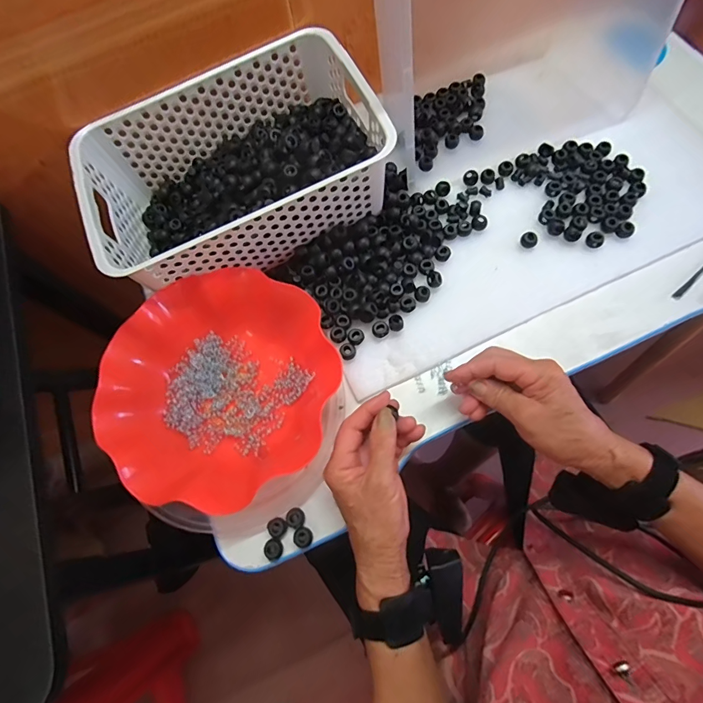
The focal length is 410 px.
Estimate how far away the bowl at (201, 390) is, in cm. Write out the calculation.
Endpoints: (97, 384), (342, 384)
Physical size ≈ 24.7 cm
Size in the image = 342 - 97 = 245 px
Depth = focal length · physical size / size in the image = 410 · 24.7 / 245 = 41.3 cm
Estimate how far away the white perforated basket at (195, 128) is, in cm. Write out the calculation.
Endpoints: (87, 243), (385, 109)
Physical size ≈ 36.7 cm
Size in the image = √((385 - 87)² + (243 - 109)²) = 327 px
Depth = focal length · physical size / size in the image = 410 · 36.7 / 327 = 46.0 cm
